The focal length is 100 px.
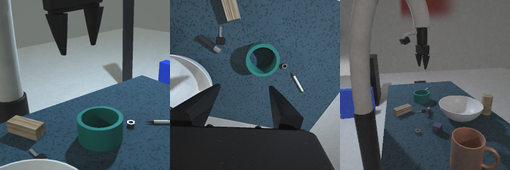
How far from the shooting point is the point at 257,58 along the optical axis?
0.31 metres

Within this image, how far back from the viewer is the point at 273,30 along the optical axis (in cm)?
26.7

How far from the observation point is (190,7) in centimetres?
24.1

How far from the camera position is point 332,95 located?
387mm

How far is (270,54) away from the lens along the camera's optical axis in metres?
0.30

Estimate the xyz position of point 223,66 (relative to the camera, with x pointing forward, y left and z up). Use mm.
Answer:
(326, 103, 65)

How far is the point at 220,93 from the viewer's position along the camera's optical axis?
38.3 cm

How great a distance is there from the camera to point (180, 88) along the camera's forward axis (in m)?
0.36

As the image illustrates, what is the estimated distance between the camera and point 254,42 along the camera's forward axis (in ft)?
0.94

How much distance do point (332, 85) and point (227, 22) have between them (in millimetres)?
412

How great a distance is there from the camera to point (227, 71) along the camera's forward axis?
0.34 metres

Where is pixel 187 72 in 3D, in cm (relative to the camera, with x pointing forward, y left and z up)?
(33.4, 22.4, 4.4)

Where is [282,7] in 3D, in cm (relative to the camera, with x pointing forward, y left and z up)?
(23.9, -7.0, 20.3)
